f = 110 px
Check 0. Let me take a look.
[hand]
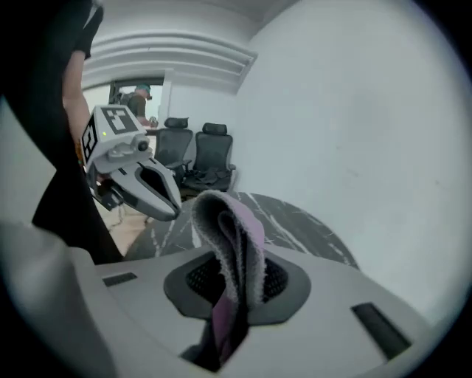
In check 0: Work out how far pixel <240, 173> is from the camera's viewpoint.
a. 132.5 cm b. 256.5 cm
a. 132.5 cm
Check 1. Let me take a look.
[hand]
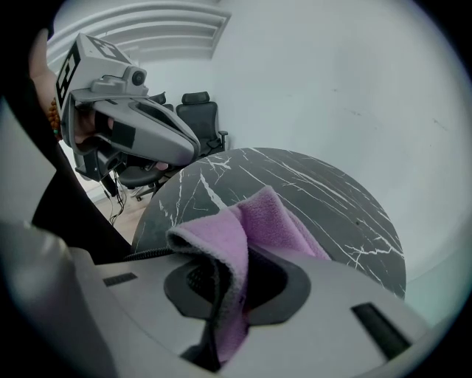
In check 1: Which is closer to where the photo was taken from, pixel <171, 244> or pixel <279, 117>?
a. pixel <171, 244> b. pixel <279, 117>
a. pixel <171, 244>
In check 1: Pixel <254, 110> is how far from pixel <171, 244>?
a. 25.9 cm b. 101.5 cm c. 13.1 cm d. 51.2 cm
b. 101.5 cm
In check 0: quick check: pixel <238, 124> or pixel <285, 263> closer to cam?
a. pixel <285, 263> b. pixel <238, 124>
a. pixel <285, 263>
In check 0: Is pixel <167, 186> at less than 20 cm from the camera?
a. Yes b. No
a. Yes
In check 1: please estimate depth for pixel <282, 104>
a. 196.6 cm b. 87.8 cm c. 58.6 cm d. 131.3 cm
c. 58.6 cm
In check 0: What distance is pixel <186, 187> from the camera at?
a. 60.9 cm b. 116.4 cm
b. 116.4 cm
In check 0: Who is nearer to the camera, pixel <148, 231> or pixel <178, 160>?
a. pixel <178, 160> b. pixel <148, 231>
b. pixel <148, 231>
